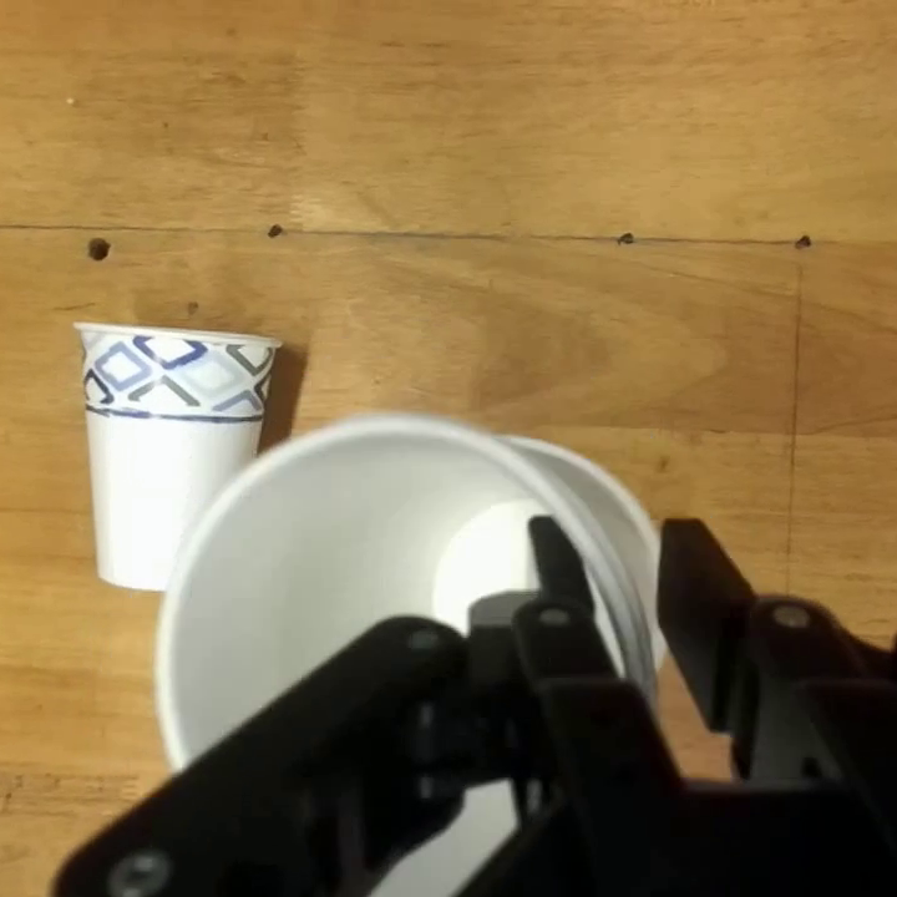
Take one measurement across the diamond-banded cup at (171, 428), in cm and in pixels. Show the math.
Actual size ≈ 9.6 cm
Opposite edges: (159, 590), (179, 330)
Apparent size = sqrt((179 - 159)^2 + (590 - 330)^2) = 261 px
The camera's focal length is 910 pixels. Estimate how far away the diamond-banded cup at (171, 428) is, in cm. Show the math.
Depth = focal length * actual size / apparent size = 910 * 9.6 / 261 = 33.5 cm
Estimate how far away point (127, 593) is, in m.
0.390
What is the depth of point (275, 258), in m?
0.383
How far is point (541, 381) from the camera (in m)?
0.373
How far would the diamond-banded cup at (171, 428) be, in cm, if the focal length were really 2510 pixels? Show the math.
Depth = focal length * actual size / apparent size = 2510 * 9.6 / 261 = 92.3 cm
